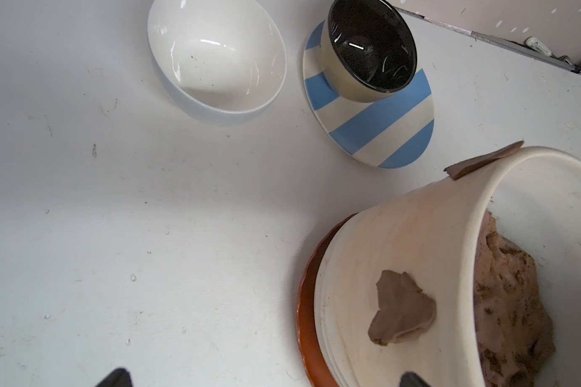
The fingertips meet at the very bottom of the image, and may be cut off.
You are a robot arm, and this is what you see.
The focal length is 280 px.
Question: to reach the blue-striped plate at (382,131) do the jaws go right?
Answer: yes

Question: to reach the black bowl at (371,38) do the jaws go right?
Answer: yes

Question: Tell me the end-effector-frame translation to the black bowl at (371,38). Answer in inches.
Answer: right 4.8 in / up 4.7 in / forward 12.8 in

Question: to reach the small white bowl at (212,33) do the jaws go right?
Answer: no

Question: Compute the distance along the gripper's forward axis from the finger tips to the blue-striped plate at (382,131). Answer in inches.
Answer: around 12.2 in

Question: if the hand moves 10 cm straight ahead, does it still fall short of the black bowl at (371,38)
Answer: yes

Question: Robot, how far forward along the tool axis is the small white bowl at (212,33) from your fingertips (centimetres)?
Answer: around 25.7 cm

